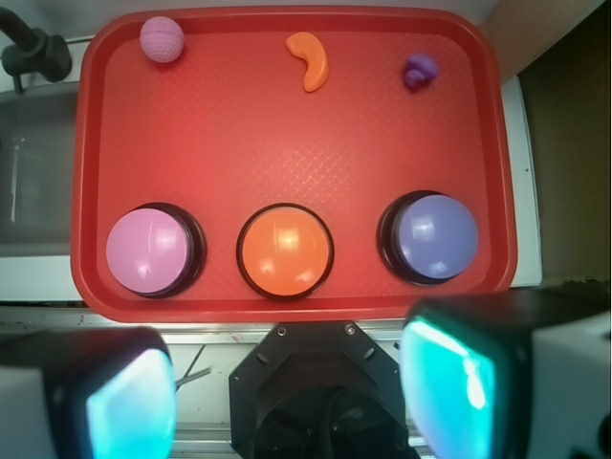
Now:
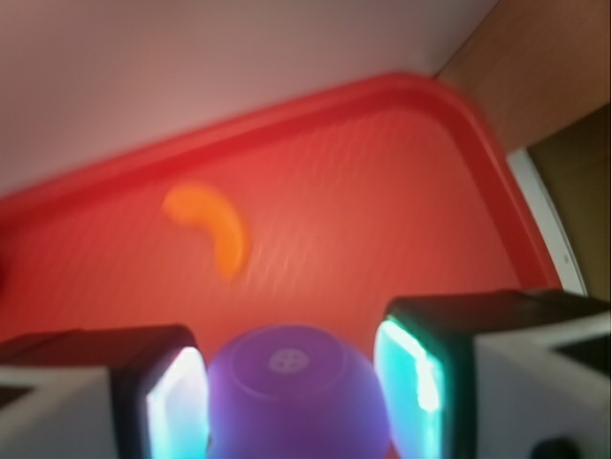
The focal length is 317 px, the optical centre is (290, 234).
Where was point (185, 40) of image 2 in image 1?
out of view
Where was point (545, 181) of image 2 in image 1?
[527, 116]
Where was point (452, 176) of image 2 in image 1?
[462, 87]
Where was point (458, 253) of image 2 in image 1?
[448, 131]
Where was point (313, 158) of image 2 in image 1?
[379, 46]
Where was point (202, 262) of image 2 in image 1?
[296, 78]
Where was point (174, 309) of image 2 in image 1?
[273, 96]
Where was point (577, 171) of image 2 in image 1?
[546, 108]
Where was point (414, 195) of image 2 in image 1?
[433, 88]
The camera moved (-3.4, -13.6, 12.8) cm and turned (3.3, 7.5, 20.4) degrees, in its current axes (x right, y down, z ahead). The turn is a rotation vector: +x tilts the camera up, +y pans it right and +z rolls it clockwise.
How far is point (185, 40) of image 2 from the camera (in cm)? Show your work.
Same point in image 1: out of view, so can't triangulate
Depth by eye ~ 12.4 cm
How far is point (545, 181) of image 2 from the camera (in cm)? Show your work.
Same point in image 1: (527, 116)
Lens distortion: too large to triangulate
Depth by eye ~ 21.4 cm
